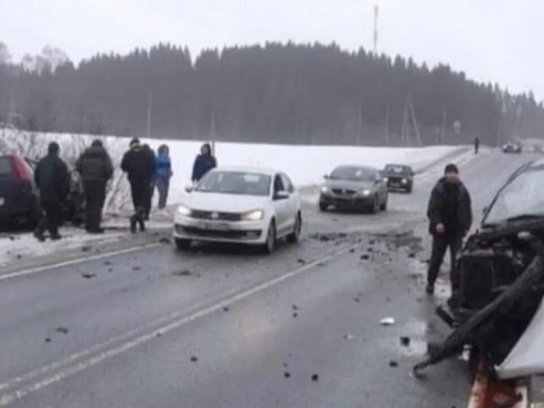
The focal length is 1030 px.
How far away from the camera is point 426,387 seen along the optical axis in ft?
27.0

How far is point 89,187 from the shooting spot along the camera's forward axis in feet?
66.8

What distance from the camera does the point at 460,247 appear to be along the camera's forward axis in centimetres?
1413

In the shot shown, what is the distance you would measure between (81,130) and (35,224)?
1575cm

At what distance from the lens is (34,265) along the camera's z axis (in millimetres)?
15740

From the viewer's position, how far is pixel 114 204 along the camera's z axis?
2973 cm

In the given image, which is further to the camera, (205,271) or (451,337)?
(205,271)

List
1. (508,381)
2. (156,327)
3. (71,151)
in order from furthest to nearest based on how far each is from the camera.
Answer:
(71,151)
(156,327)
(508,381)

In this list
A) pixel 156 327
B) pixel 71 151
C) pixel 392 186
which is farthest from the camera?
pixel 392 186

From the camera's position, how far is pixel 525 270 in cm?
881

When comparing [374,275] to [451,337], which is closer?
[451,337]

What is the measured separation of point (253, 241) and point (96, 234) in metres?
4.12

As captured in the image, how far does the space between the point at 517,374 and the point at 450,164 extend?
691 centimetres

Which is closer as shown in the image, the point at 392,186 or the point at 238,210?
the point at 238,210

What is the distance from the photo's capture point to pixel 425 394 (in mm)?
8008

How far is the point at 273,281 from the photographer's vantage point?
14.7 m

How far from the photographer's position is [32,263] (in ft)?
52.6

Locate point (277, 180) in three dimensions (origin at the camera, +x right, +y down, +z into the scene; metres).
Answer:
(0.12, -0.46, 20.41)

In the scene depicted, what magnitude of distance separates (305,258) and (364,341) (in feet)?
26.3

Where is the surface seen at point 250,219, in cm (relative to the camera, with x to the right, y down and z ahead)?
(-37, 27, 1811)

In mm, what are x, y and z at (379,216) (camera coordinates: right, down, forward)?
(3314, 394, 31924)

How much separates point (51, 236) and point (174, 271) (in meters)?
4.65

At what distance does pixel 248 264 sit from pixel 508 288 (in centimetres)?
830
